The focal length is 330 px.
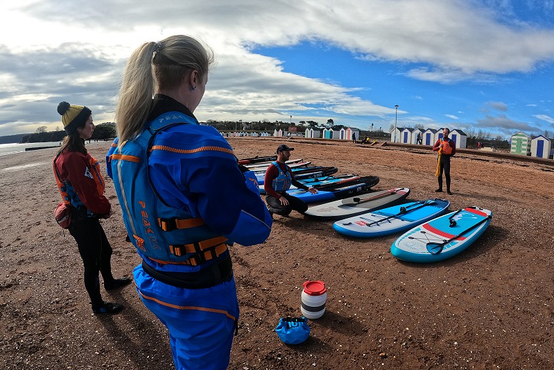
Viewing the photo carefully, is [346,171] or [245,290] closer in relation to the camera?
[245,290]

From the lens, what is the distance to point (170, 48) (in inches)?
57.8

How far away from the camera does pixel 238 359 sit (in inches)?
123

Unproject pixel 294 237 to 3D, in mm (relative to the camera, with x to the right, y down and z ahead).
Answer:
(326, 995, 6300)

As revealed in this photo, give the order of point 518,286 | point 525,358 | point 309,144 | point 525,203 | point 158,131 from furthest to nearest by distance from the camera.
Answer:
1. point 309,144
2. point 525,203
3. point 518,286
4. point 525,358
5. point 158,131

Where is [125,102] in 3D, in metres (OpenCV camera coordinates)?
(-0.69, -0.37, 1.51)

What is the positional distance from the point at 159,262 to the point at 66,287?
3791 mm

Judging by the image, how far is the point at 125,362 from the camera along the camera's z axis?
121 inches

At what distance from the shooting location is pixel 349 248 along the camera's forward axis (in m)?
5.68

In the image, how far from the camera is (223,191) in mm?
1288

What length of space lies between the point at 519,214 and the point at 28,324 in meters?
8.88

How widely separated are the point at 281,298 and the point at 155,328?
4.90ft

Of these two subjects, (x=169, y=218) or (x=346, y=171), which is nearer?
(x=169, y=218)

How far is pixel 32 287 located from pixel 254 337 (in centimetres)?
324

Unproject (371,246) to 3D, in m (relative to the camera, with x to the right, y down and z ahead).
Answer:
(1.62, 1.06, 5.71)

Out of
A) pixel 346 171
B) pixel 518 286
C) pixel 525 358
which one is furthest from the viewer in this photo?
pixel 346 171

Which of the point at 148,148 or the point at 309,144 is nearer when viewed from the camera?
the point at 148,148

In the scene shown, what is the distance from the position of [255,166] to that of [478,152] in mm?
18796

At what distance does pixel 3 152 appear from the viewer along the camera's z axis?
42165 mm

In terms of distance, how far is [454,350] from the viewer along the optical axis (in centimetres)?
320

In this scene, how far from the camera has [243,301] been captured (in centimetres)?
410

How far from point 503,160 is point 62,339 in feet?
79.3

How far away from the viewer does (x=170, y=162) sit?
1.31m
